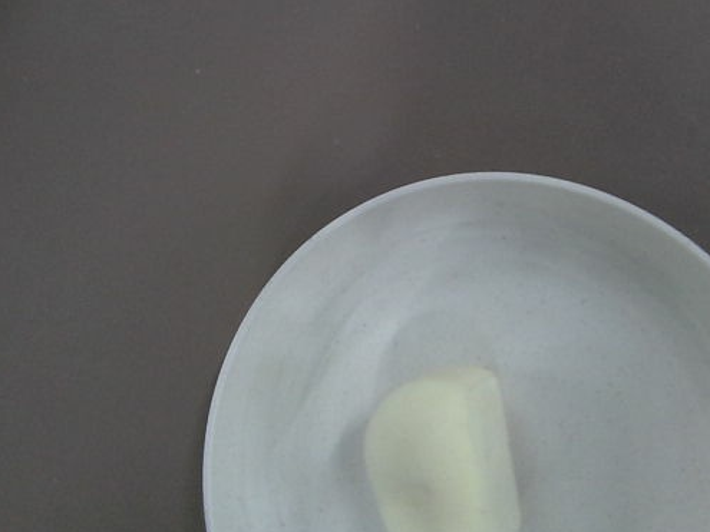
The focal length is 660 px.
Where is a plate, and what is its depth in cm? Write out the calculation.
Position in the image: (661, 419)
Edge pixels: (518, 174), (518, 485)
Size in the image = 485 − 174 = 311 px
True size ≈ 10.7 cm
Depth = focal length × true size ÷ size in the image = 660 × 10.7 ÷ 311 = 22.7 cm
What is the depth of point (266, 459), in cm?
24.1
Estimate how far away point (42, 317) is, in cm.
30.0
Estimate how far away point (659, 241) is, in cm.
21.4
